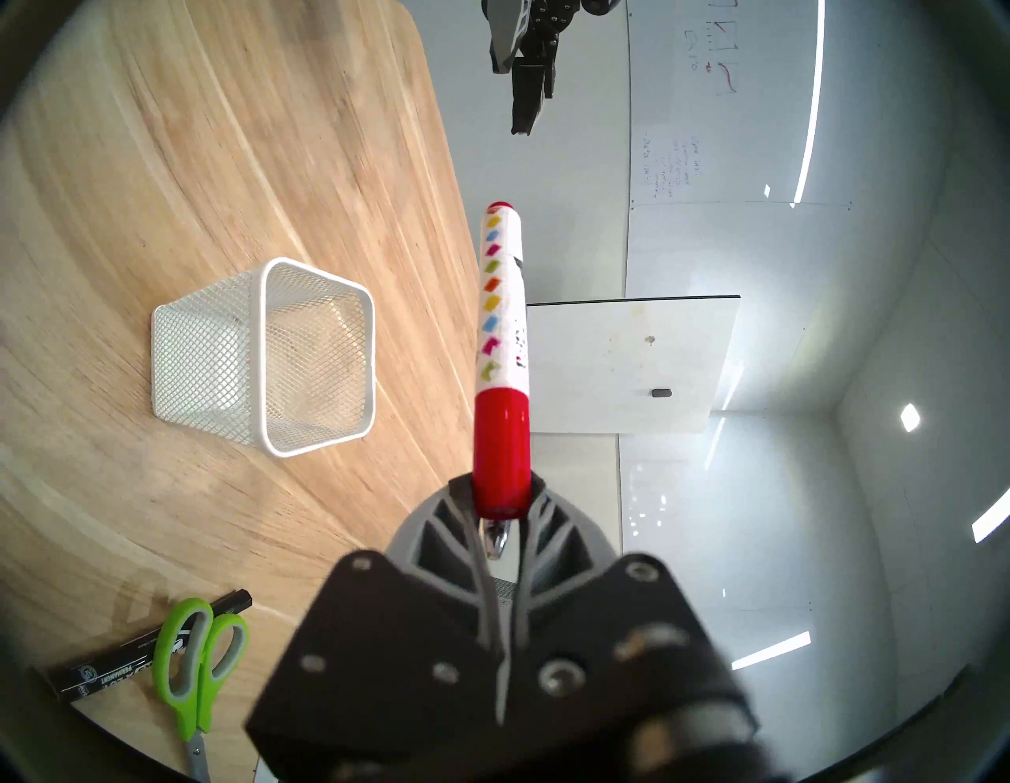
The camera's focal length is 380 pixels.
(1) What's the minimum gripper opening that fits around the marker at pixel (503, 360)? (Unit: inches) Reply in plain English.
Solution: 0.6 in, roughly.
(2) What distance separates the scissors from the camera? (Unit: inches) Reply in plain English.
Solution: Estimated at 6.8 in.
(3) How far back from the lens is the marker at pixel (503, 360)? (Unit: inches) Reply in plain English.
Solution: It's 4.6 in away.
